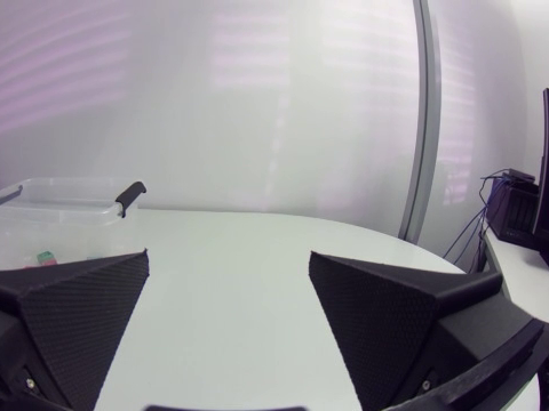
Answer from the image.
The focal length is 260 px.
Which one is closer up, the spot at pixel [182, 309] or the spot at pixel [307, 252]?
spot at pixel [182, 309]
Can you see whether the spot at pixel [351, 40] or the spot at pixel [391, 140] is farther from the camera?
spot at pixel [391, 140]
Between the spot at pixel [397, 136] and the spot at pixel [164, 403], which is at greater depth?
spot at pixel [397, 136]
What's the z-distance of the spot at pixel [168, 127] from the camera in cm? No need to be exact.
71
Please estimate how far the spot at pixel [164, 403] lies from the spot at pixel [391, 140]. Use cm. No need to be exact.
97
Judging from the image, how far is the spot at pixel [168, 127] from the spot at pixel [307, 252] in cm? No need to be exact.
54
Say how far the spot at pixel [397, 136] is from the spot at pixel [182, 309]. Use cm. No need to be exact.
88
